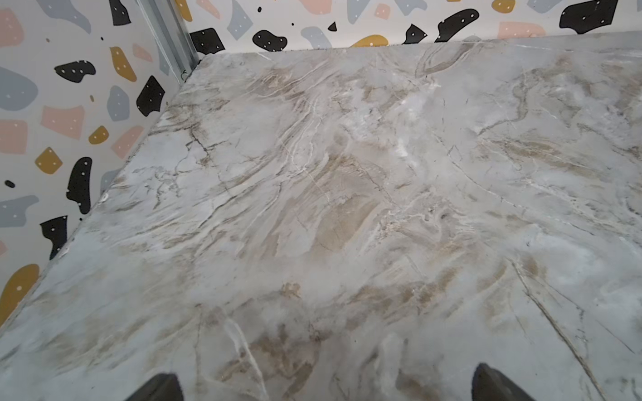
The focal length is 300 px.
Relative to the camera, point (209,256) sits at a depth of 220 mm.
Subtracting the depth of point (493,328) from that of point (99,285) gives 53 mm.
With point (483,252) set to zero depth, point (155,248) sits at 38 mm.
From where the picture was taken, point (94,239) is about 245 mm away.
From the viewpoint of this photo, point (287,316) is 185 mm away.
